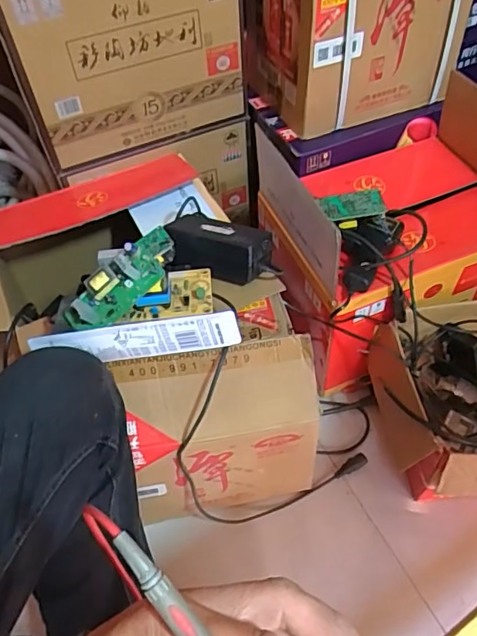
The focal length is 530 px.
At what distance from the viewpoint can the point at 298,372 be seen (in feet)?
2.065

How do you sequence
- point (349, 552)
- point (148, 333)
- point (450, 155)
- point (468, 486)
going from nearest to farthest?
point (148, 333)
point (468, 486)
point (349, 552)
point (450, 155)

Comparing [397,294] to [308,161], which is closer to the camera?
[397,294]

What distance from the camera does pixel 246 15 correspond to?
3.090 feet

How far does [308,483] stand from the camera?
0.861 metres

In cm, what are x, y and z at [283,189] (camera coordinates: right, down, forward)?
(7.2, -20.4, 83.2)

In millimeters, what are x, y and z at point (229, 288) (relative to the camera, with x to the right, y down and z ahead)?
(-13, -45, 788)

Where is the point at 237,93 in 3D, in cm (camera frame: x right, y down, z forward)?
(-0.1, -42.7, 98.7)

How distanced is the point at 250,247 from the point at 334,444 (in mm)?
417

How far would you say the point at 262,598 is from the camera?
9.92 inches

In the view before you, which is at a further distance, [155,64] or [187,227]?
[155,64]

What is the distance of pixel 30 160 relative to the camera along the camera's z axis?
117.1 centimetres

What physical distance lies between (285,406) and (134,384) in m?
0.183

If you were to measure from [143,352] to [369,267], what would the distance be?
35.4 centimetres

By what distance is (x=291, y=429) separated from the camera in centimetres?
66.4

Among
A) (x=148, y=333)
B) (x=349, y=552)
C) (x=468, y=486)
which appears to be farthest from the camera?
(x=349, y=552)

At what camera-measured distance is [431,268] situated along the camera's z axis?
805mm

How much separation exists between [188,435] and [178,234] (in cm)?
28.8

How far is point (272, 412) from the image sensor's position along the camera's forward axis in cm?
64.2

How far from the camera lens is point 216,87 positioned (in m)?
0.950

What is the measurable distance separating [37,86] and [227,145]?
1.247 feet

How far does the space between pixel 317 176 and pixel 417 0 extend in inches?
12.29
